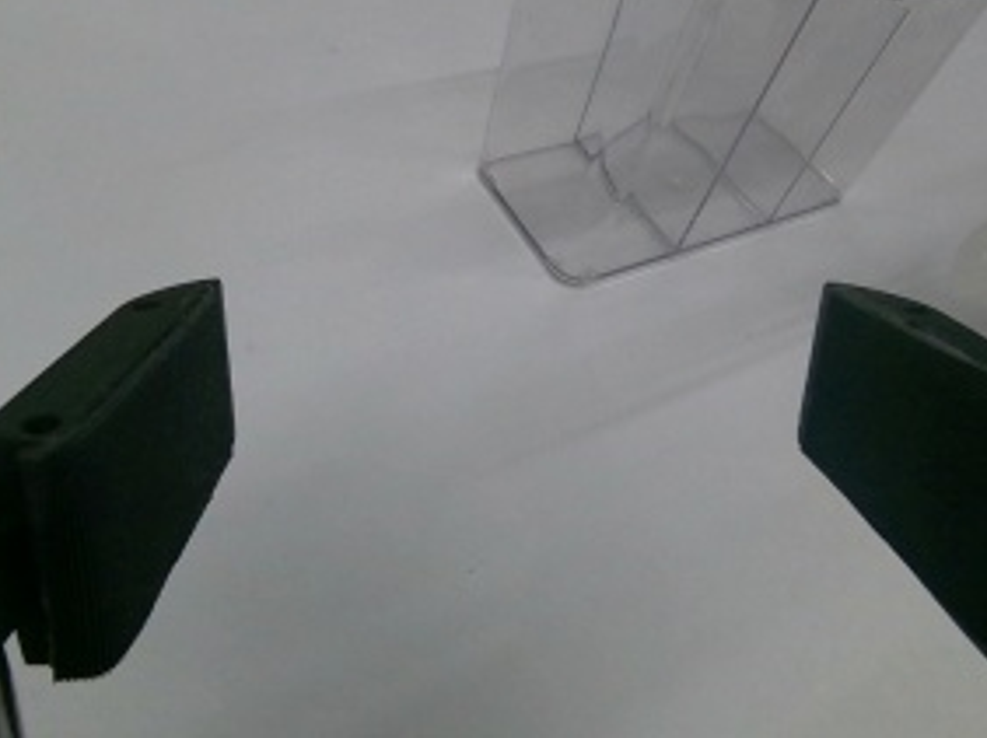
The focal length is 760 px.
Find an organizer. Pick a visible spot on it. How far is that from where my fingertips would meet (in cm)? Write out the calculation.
Where the fingertips would meet: pixel (537, 362), depth ~ 11.2 cm
Organizer: pixel (740, 29), depth ~ 16.8 cm
Ahead = object depth - fingertip depth = 16.8 - 11.2 = 5.6 cm
Right of the fingertips ~ 5.1 cm
Down from the fingertips ~ -7.1 cm
Total distance = sqrt(ahead**2 + right**2 + down**2) = sqrt(5.6**2 + 5.1**2 + (-7.1)**2) = 10.4 cm
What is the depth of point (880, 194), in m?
0.285
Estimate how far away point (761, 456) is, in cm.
19.9
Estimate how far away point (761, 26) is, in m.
0.171
